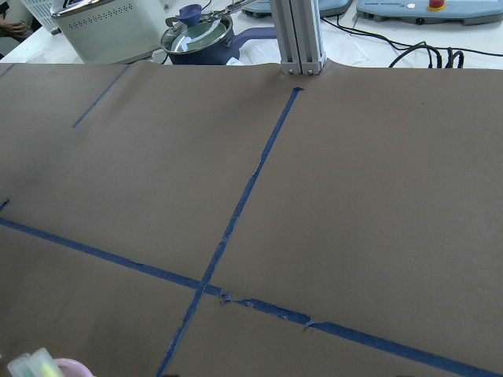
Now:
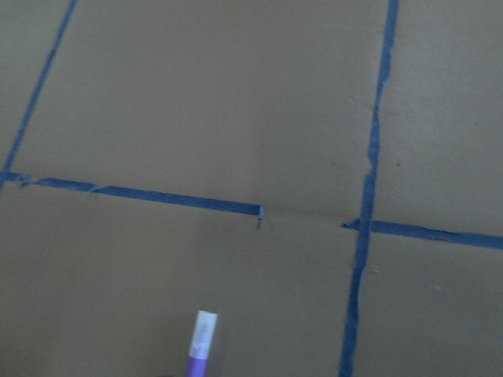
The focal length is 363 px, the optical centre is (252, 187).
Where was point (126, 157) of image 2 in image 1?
[347, 293]
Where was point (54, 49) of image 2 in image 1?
[259, 171]
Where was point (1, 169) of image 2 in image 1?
[201, 279]
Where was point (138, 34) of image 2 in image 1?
[349, 169]
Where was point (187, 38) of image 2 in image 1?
[405, 180]
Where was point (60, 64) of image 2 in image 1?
[265, 185]
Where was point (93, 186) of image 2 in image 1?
[310, 319]
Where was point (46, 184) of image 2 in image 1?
[252, 306]
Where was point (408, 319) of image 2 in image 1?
out of view
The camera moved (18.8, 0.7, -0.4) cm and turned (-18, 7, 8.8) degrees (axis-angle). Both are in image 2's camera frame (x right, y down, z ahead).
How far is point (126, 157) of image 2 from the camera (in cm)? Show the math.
Same point in image 1: (347, 293)
Lens distortion: small
Corrected for the turn = (347, 293) rotated by (18, -7, -8.8) degrees = (304, 164)
Disparity in x = 304 − 126 = 178 px
Pixels from centre = 304 − 252 = 52 px
Depth = (focal length × move right − pixels from centre × move ahead) / disparity = (363 × 18.8 − 52 × (-0.4)) / 178 = (6824.4 − (-20.8)) / 178 = 6845.2 / 178 = 38.5 cm
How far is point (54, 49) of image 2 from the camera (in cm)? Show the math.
Same point in image 1: (259, 171)
Lens distortion: small
Corrected for the turn = (259, 171) rotated by (18, -7, -8.8) degrees = (201, 54)
Disparity in x = 201 − 54 = 147 px
Pixels from centre = 201 − 252 = -51 px
Depth = (focal length × move right − pixels from centre × move ahead) / disparity = (363 × 18.8 − (-51) × (-0.4)) / 147 = (6824.4 − 20.4) / 147 = 6804 / 147 = 46.3 cm
